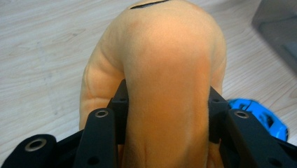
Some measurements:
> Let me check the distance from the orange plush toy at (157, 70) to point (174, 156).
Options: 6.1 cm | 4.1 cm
4.1 cm
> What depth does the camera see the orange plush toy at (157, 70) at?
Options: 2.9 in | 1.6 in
2.9 in
